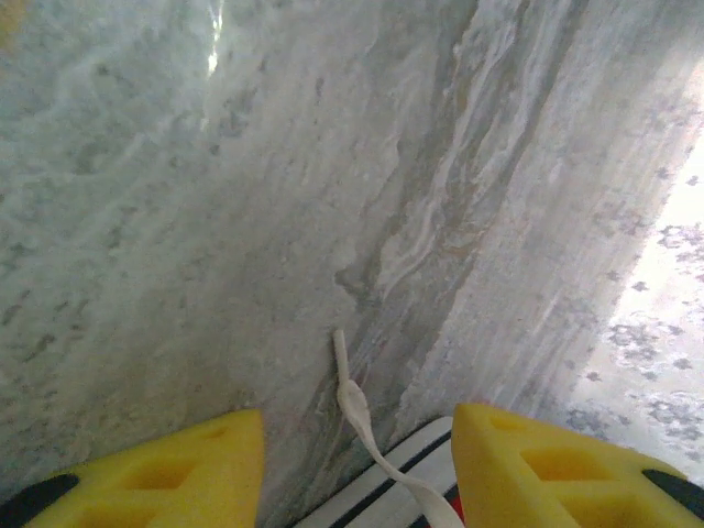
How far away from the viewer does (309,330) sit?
0.315ft

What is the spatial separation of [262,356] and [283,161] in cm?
4.0

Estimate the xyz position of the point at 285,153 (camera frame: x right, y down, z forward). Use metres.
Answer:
(-0.011, -0.019, 0.072)

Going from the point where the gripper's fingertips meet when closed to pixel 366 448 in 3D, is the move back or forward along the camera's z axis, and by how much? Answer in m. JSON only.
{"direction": "forward", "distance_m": 0.040}

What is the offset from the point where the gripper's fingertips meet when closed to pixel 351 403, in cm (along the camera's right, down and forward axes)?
(-0.2, 0.3, 2.7)

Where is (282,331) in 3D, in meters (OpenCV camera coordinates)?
(-0.015, 0.014, 0.090)

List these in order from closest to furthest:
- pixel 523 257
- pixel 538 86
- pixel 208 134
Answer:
pixel 208 134, pixel 538 86, pixel 523 257

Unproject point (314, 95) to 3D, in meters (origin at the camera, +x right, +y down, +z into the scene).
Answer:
(-0.007, -0.028, 0.071)

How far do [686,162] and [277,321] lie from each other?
1.624ft

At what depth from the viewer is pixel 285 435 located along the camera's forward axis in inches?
4.18

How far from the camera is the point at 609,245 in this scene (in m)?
0.315

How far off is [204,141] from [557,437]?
0.075 metres

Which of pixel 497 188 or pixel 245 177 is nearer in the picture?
pixel 245 177

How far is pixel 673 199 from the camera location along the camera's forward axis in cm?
43.1

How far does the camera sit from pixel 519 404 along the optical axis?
31.3 cm

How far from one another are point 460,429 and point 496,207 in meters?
0.080

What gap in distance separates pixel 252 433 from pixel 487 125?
9.6cm

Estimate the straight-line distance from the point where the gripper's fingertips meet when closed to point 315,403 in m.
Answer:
0.020

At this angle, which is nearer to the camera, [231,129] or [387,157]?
[231,129]

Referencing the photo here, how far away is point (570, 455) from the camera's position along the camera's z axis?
7.1 centimetres

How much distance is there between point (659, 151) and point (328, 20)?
0.333 metres

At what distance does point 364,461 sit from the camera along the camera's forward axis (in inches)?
5.84

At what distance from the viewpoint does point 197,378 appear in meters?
0.078

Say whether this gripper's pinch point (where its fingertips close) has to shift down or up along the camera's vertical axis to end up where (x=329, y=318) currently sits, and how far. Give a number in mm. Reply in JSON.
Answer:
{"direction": "up", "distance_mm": 23}

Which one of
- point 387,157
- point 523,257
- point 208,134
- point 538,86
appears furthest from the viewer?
point 523,257

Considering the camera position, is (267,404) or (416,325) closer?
(267,404)

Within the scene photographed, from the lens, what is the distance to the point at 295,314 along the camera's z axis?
0.296 feet
